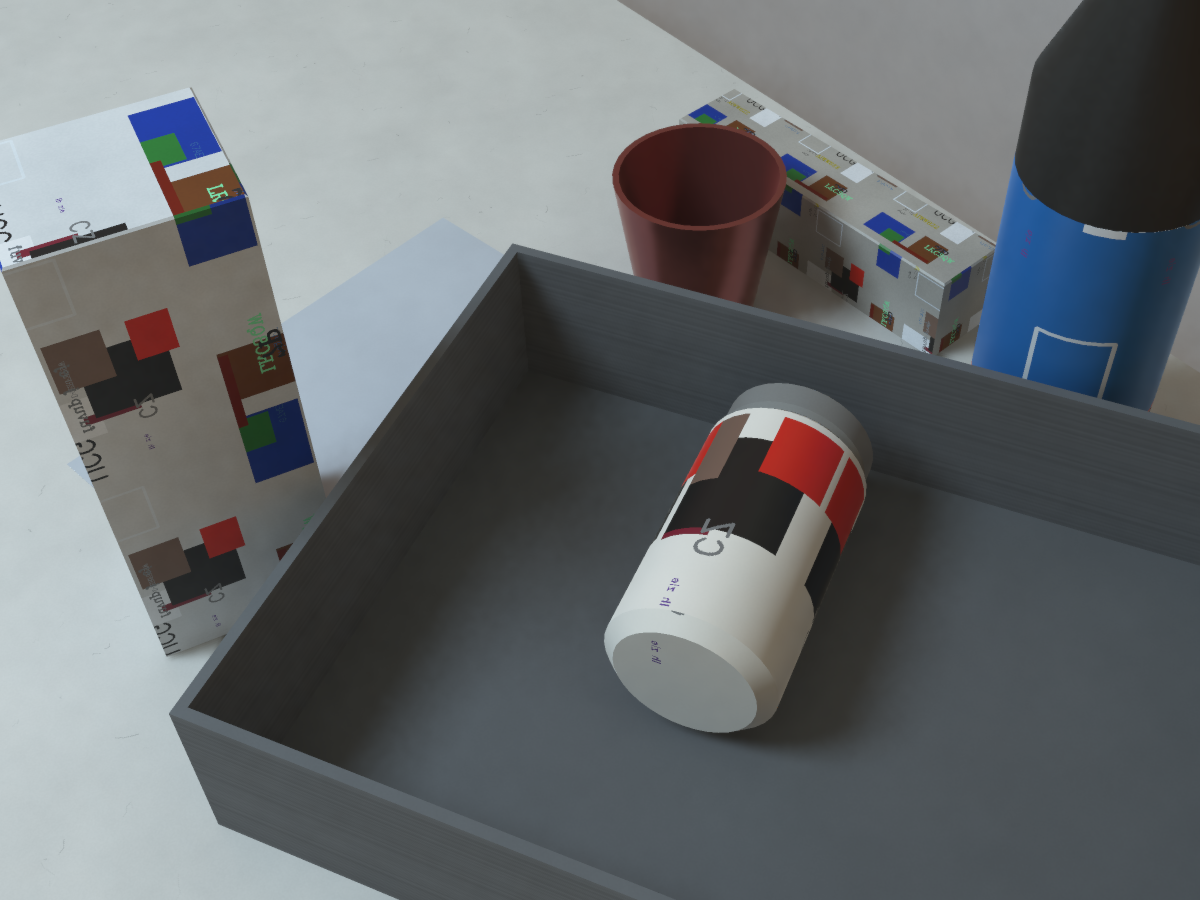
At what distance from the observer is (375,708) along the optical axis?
0.583 meters

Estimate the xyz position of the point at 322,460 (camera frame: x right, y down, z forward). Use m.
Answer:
(-0.125, 0.005, 0.676)

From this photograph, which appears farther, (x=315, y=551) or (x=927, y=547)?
(x=927, y=547)

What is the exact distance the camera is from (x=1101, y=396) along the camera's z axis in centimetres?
59.4

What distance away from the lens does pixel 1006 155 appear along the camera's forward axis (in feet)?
3.514

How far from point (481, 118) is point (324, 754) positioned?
1.357ft

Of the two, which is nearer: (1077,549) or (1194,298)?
(1077,549)

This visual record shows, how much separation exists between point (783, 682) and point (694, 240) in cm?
21.5

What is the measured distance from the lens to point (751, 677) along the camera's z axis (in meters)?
0.527

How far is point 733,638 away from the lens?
1.712 ft

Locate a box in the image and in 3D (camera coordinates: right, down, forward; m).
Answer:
(866,234), at (0.124, -0.100, 0.698)

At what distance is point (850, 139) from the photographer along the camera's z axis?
120.1 cm

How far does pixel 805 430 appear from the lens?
1.911 ft

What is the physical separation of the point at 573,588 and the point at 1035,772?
0.193 m

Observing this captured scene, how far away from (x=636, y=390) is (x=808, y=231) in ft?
0.407

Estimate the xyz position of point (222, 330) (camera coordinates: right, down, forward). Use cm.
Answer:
(-12.7, -4.0, 50.7)

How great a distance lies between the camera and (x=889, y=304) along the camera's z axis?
2.328 ft

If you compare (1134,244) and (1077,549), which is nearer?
(1134,244)
